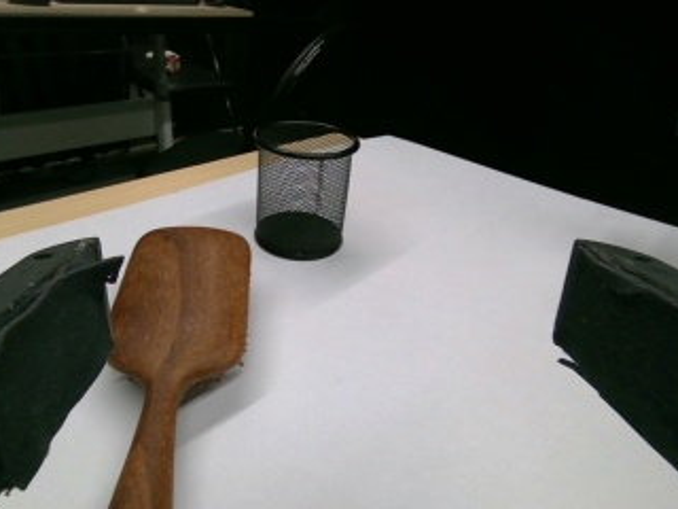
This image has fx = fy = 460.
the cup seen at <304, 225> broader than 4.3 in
No
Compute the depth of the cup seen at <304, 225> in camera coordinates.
About 39.2 cm from the camera.
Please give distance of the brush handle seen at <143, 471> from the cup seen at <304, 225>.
It's about 23.6 cm.
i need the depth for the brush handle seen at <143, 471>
The camera is 20.3 cm from the brush handle seen at <143, 471>.
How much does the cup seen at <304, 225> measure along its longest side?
That's around 12.7 cm.
